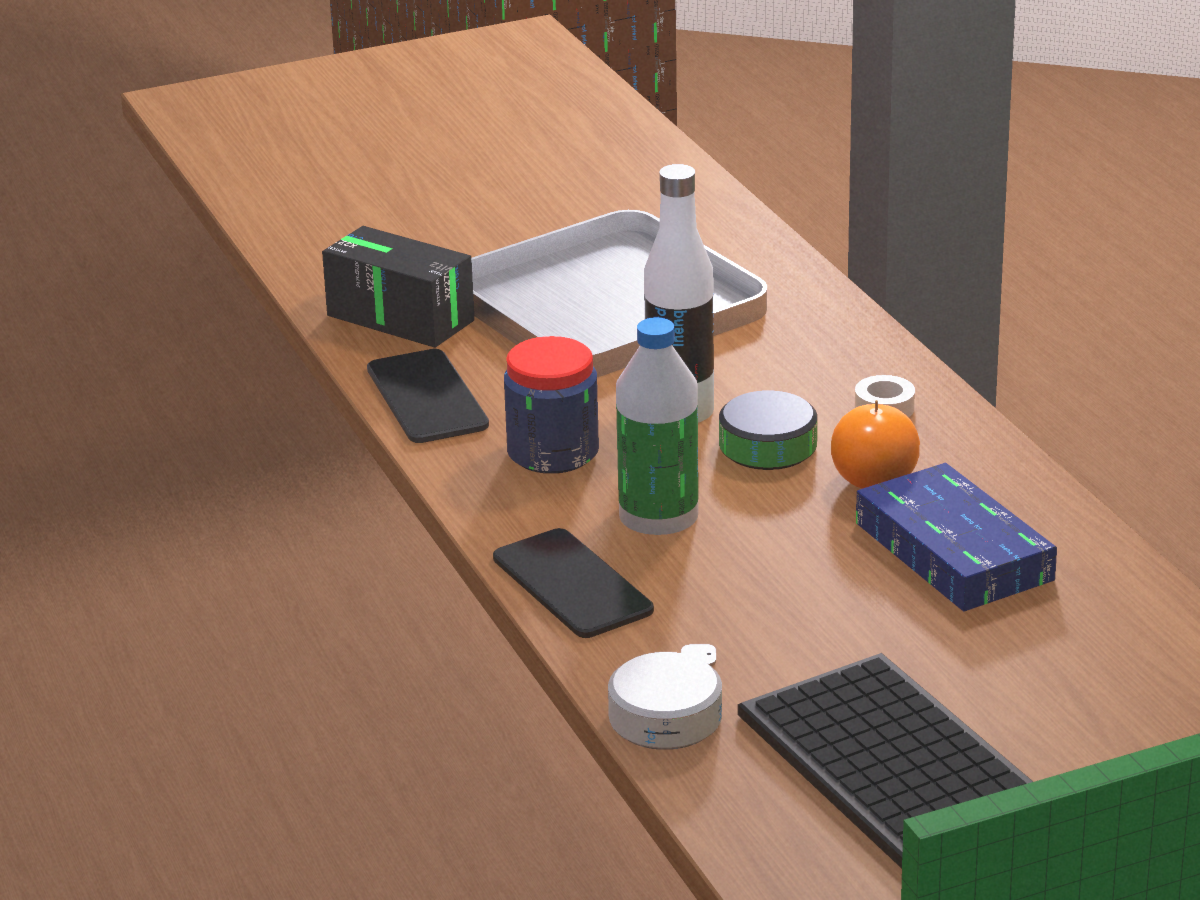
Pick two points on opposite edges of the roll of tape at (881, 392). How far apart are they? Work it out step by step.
Real size ≈ 5.3 cm
Opposite edges: (855, 388), (914, 399)
Size in pixels = sqrt((914 - 855)^2 + (399 - 388)^2) = 60 px
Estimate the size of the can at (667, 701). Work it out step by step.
Real size ≈ 8.4 cm
Opposite edges: (608, 701), (721, 701)
Size in pixels = 721 - 608 = 113 px
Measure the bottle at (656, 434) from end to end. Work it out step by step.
Real size ≈ 18.4 cm
Opposite edges: (656, 318), (656, 534)
Size in pixels = 534 - 318 = 216 px
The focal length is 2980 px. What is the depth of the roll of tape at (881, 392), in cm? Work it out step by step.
Distance from the camera = focal length * real size / size in pixels = 2980 * 5.3 / 60 = 263.2 cm
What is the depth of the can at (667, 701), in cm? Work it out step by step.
Distance from the camera = focal length * real size / size in pixels = 2980 * 8.4 / 113 = 221.5 cm
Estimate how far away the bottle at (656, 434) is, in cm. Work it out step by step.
Distance from the camera = focal length * real size / size in pixels = 2980 * 18.4 / 216 = 253.9 cm
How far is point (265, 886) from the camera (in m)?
3.388
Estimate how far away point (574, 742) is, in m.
3.614
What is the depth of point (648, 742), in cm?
219.4
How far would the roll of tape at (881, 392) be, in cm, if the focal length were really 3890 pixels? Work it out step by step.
Distance from the camera = focal length * real size / size in pixels = 3890 * 5.3 / 60 = 343.6 cm
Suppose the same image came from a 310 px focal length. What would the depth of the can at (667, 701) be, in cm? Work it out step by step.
Distance from the camera = focal length * real size / size in pixels = 310 * 8.4 / 113 = 23.0 cm
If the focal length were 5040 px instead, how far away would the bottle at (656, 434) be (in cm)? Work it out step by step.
Distance from the camera = focal length * real size / size in pixels = 5040 * 18.4 / 216 = 429.3 cm
